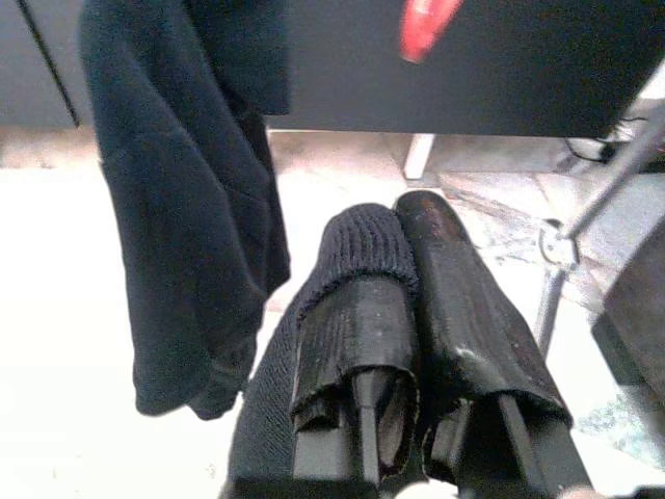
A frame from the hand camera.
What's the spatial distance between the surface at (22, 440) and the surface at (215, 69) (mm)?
Looks like 718 mm.
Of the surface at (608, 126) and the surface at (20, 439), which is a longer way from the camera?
The surface at (608, 126) is the more distant one.
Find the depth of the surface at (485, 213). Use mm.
The camera is 1058 mm from the surface at (485, 213).
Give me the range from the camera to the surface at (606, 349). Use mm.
Somewhere near 828 mm.
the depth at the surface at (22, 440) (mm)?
I'd say 671 mm.
